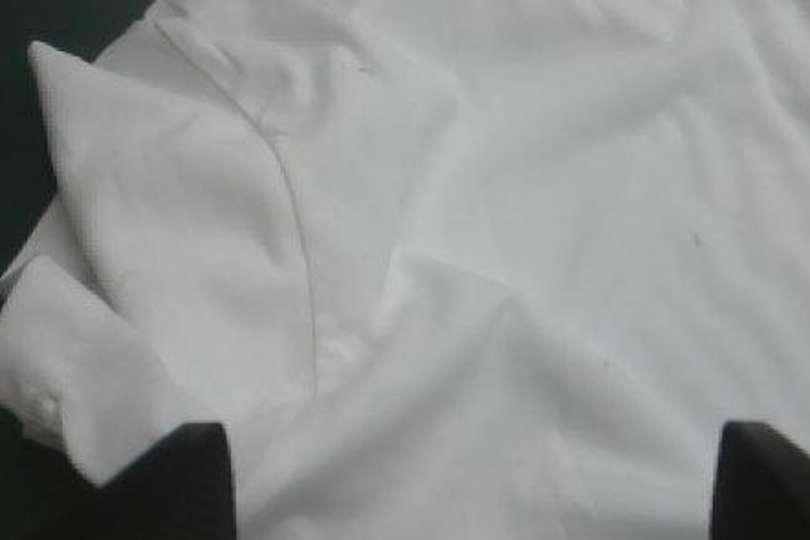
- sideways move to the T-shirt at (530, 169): 2.2 cm right
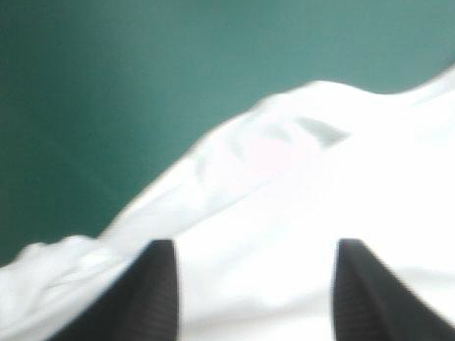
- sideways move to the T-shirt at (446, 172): 10.4 cm right
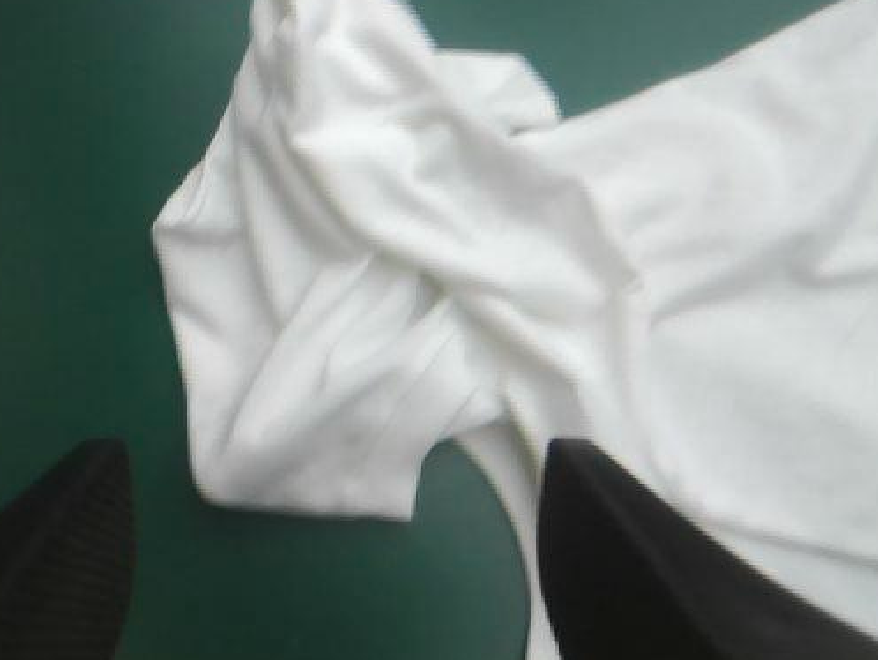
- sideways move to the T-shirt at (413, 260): 3.2 cm right
